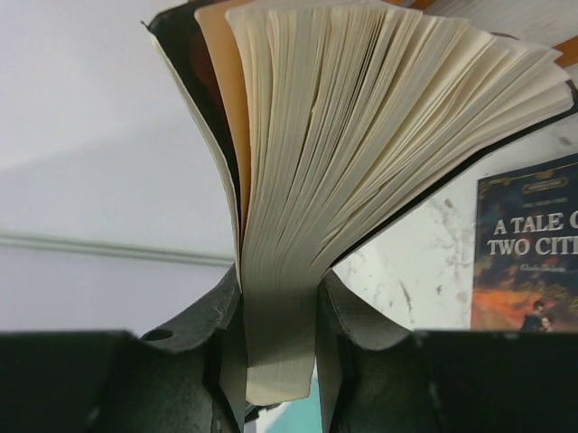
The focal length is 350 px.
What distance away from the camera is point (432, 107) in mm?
82

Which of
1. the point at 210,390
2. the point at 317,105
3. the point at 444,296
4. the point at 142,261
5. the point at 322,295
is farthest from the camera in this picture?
the point at 142,261

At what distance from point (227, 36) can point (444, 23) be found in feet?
0.155

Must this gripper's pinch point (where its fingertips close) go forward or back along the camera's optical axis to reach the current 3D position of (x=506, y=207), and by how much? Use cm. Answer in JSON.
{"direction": "forward", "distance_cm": 16.9}

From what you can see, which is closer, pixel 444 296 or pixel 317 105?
pixel 317 105

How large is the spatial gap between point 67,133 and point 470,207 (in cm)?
68.8

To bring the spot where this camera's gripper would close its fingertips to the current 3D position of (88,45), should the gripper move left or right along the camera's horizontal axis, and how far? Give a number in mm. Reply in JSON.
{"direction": "left", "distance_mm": 302}

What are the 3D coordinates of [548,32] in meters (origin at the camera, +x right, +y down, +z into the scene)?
(0.245, -0.174, 0.328)

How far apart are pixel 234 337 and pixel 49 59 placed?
2.105 feet

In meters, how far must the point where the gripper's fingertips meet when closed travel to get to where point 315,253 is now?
0.052

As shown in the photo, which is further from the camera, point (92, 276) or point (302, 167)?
point (92, 276)

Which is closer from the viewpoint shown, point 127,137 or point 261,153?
point 261,153

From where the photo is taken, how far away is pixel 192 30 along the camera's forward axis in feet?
0.246

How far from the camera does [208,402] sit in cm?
6.0

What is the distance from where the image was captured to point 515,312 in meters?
0.294

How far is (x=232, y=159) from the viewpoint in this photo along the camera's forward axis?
8.9 centimetres

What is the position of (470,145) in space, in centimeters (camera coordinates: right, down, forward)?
(4.6, -1.8, 8.7)

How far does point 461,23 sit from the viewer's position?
76 millimetres

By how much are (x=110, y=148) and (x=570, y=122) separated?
0.719 meters

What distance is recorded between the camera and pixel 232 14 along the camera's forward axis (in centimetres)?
7.5

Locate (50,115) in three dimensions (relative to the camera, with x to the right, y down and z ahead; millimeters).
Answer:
(-424, -182, 624)

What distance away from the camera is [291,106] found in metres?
0.081

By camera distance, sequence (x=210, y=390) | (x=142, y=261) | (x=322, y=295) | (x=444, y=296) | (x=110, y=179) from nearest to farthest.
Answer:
(x=210, y=390) < (x=322, y=295) < (x=444, y=296) < (x=110, y=179) < (x=142, y=261)

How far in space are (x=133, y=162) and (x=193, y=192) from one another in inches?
6.03

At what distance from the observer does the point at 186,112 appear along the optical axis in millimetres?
652

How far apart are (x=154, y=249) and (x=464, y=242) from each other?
2.798ft

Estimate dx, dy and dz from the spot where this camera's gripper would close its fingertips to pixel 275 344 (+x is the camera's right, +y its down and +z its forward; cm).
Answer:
(-0.2, 2.1, -3.2)
